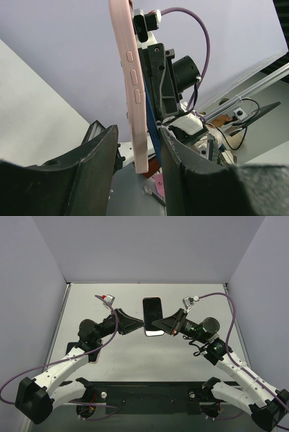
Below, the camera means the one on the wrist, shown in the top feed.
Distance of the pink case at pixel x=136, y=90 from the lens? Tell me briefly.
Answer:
12.5cm from the camera.
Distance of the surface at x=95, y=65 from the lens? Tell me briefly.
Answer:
73.9cm from the camera.
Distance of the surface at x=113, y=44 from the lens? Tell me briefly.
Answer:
71.1cm from the camera.
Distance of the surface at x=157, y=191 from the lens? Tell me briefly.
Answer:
95.8cm from the camera.
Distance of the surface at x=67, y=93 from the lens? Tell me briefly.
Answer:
77.6cm from the camera.
